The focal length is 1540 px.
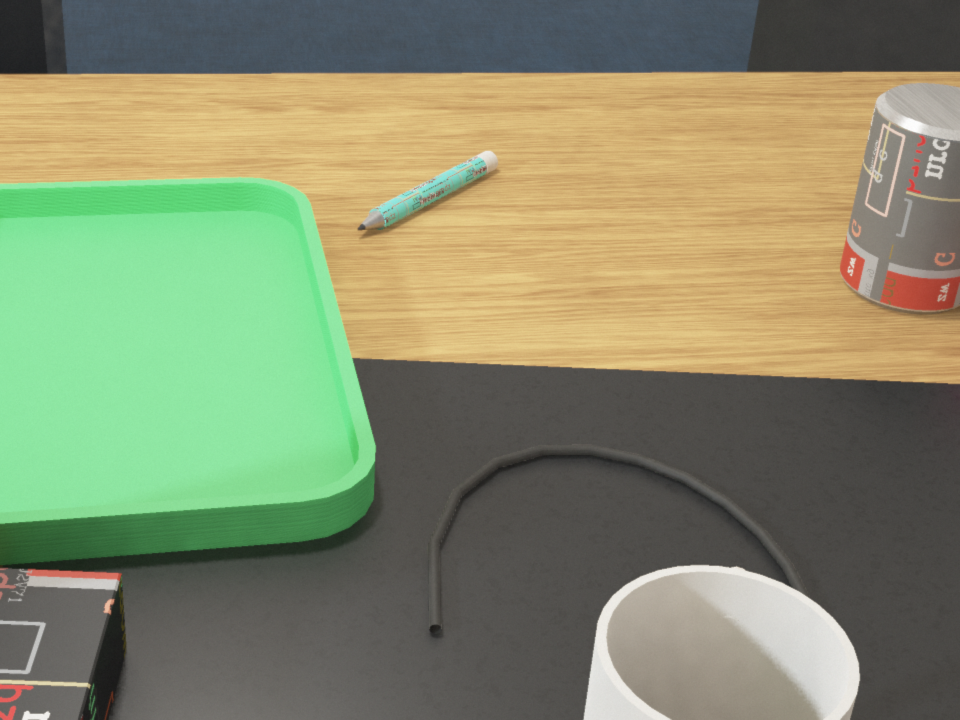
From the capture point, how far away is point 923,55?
269.1cm

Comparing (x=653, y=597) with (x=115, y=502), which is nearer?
(x=653, y=597)

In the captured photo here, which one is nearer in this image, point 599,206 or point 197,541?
point 197,541

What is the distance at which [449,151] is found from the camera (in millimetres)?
996

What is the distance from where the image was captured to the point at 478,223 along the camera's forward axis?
0.911m

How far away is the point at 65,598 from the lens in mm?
548

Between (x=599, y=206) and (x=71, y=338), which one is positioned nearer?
(x=71, y=338)

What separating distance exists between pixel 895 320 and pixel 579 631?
0.330 metres

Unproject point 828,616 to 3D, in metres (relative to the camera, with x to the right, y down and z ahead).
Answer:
(0.105, 0.077, 0.463)

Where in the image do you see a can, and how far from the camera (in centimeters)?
(908, 204), 81.9 centimeters

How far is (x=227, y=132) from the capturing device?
3.270ft

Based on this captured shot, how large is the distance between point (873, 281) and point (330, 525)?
0.365 metres

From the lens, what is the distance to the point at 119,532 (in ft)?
2.042

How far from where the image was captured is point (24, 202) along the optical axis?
0.862 metres

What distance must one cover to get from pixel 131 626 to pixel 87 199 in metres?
0.348

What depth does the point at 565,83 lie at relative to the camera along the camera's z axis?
1111mm

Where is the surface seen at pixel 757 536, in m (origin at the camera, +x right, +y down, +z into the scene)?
(0.120, 0.077, 0.666)

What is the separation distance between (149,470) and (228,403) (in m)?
0.062
